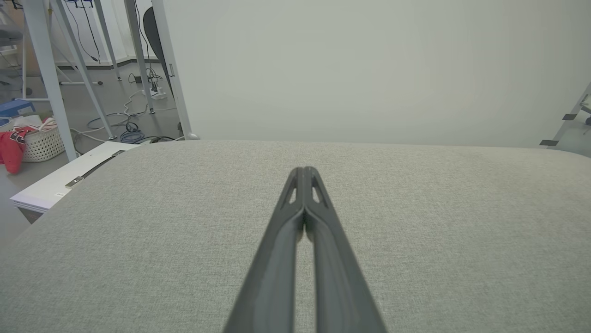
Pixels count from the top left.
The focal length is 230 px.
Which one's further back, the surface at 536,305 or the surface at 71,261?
The surface at 71,261.

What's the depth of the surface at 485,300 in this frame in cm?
Roughly 20.1 cm.

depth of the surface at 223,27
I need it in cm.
Roughly 54.9 cm.

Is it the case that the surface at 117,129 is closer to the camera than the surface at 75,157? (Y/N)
N.

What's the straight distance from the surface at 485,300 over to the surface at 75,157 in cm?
Roughly 133.6 cm.

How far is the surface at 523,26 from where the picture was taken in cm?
Roughly 50.8 cm.

